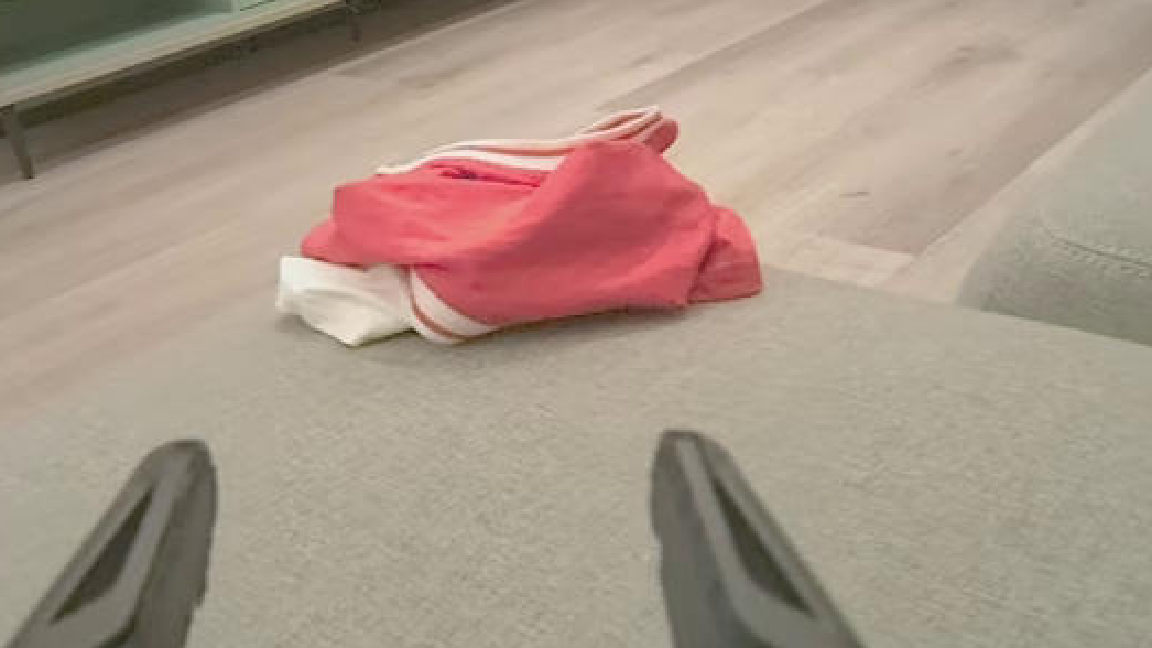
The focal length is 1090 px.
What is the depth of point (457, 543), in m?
0.322
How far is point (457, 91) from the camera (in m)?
2.142
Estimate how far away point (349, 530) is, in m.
0.338
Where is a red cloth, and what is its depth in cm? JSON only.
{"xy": [549, 228], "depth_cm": 42.1}
